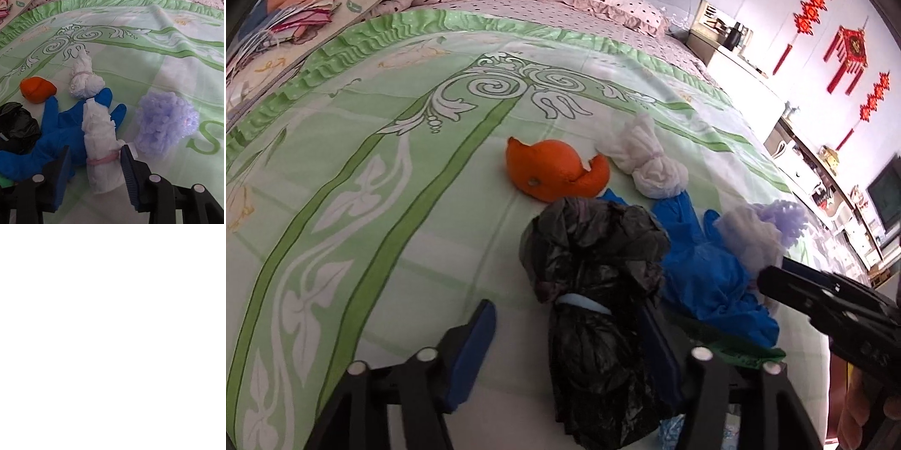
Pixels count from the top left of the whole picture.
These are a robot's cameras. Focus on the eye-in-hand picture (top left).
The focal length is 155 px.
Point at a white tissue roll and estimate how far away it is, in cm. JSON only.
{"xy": [99, 137], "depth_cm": 11.8}
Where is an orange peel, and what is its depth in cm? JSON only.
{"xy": [38, 90], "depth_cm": 21.7}
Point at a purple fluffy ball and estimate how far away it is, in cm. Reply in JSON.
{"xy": [165, 122], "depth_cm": 10.9}
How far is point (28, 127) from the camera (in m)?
0.175
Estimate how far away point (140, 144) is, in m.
0.130
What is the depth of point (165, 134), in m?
0.112
